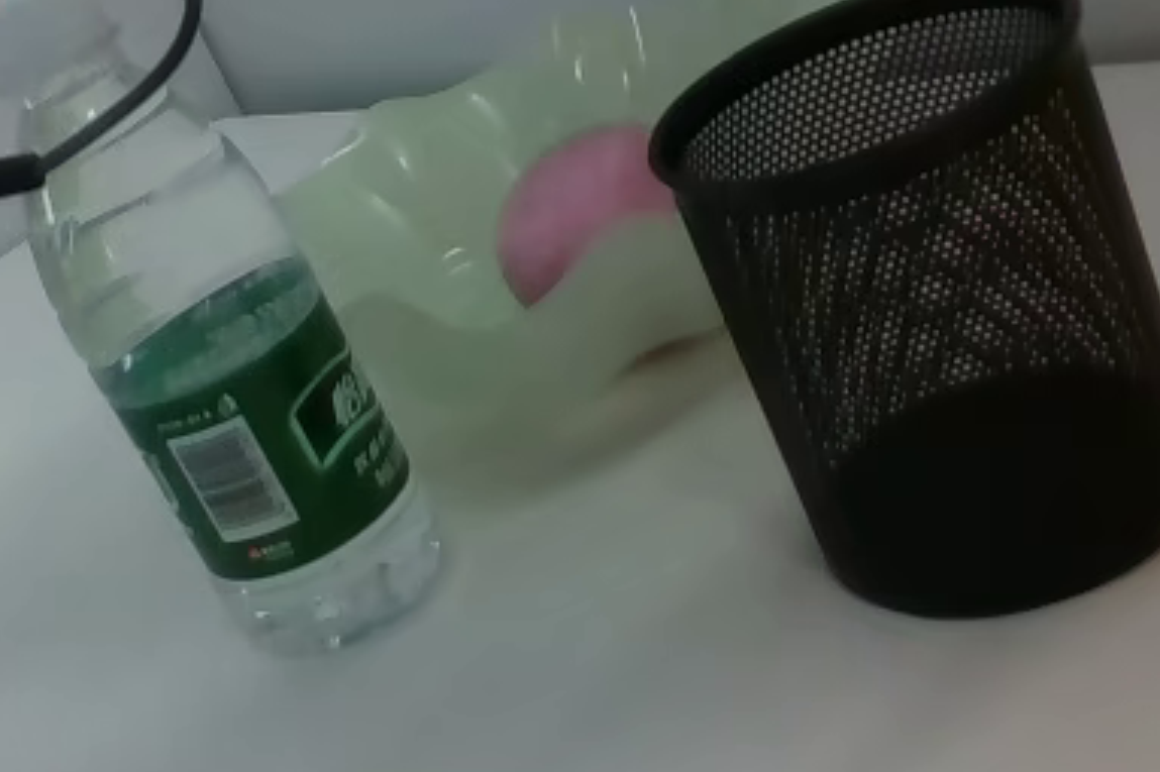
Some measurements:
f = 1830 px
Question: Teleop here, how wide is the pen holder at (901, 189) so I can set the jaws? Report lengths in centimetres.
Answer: Approx. 7.6 centimetres

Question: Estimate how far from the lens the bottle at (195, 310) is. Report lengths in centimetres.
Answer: Approx. 42.0 centimetres

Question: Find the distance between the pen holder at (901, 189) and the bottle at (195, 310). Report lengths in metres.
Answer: Approx. 0.165 metres

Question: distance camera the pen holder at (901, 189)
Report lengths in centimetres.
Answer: Approx. 32.3 centimetres

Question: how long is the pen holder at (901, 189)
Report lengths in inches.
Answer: Approx. 5.1 inches

